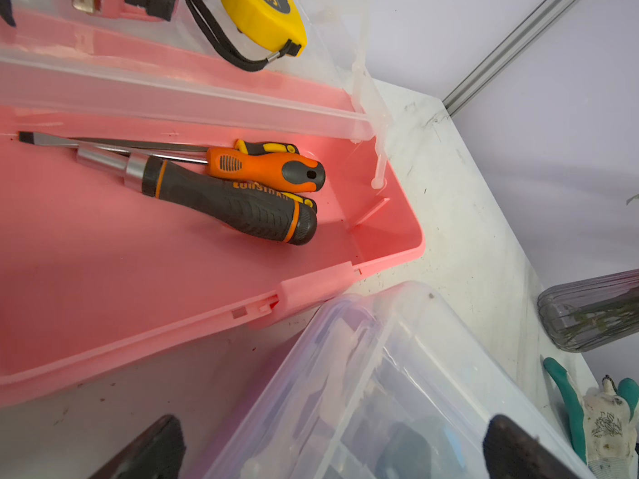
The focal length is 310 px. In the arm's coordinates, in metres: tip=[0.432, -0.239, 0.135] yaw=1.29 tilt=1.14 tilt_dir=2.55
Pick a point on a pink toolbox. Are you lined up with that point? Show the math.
Pink toolbox: pixel (68, 275)
Going straight down, the gripper lands at: (230, 450)
Offset right in the picture ≈ -0.102 m
Offset up in the picture ≈ 0.071 m
Picture right, in the arm's axes = (cos(yaw), sin(yaw)) = (cos(1.29), sin(1.29)) = (0.277, 0.961)
Picture up, in the arm's axes = (-sin(yaw), cos(yaw)) = (-0.961, 0.277)
Move = offset right × picture right + offset up × picture up = -0.102 × (0.277, 0.961) + 0.071 × (-0.961, 0.277) = (-0.096, -0.078) m
New position = tip + move = (0.432, -0.239) + (-0.096, -0.078) = (0.336, -0.317) m
Length of the move = √((-0.096)² + (-0.078)²) = 0.124 m
Lined up (within 0.02 m)? 0.124 ≥ 0.02, so no
